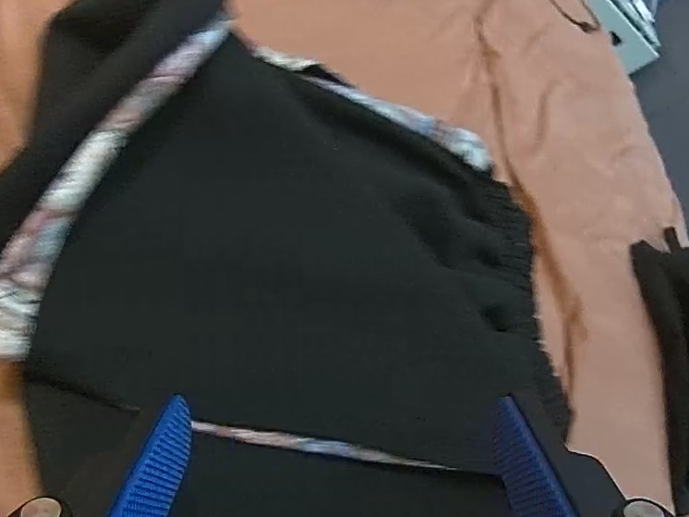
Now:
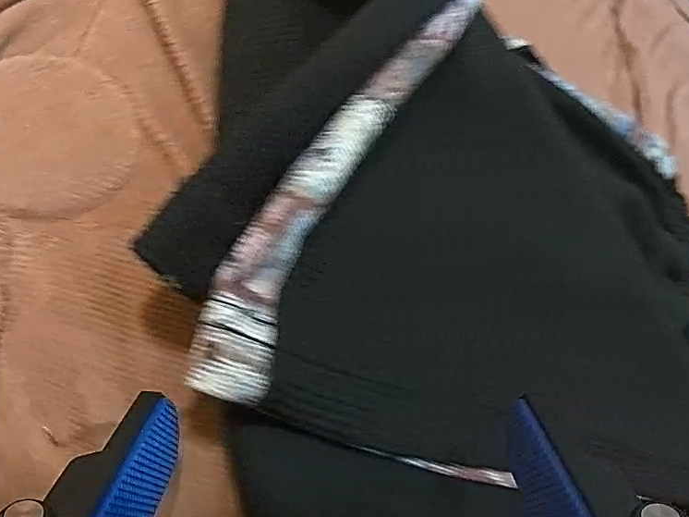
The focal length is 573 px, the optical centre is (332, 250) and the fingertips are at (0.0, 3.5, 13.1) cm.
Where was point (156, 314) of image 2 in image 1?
out of view
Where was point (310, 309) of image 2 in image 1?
[74, 293]
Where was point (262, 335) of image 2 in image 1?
[28, 310]
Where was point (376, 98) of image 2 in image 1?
[108, 129]
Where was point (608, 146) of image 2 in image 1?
[405, 146]
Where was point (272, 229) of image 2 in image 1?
[32, 234]
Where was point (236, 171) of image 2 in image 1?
[10, 195]
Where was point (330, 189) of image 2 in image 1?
[73, 201]
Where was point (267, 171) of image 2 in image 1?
[30, 192]
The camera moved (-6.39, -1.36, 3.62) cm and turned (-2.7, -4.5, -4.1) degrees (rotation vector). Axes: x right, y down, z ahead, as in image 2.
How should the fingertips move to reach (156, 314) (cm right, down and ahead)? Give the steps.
Same point in image 1: out of view, so can't triangulate
Depth by eye: about 14.4 cm
Right of the camera: about -4.6 cm
Down from the camera: about 1.7 cm
From the fingertips = (right, down, depth) - fingertips = (-4.6, 1.7, 14.4) - (0.0, 3.5, 13.1) = (-4.6, -1.8, 1.3) cm
Between the fingers? no
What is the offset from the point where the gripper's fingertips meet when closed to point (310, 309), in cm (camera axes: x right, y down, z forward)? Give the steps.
Same point in image 1: (74, 293)
Lens distortion: too large to triangulate
Depth by eye: about 13.8 cm
Right of the camera = (x - centre x) * depth / focal length = (310 - 332) * 13.8 / 573 = -0.5 cm
Down from the camera = (y - centre y) * depth / focal length = (309 - 250) * 13.8 / 573 = 1.4 cm
From the fingertips = (right, down, depth) - fingertips = (-0.5, 1.4, 13.8) - (0.0, 3.5, 13.1) = (-0.5, -2.1, 0.7) cm
Between the fingers? maybe
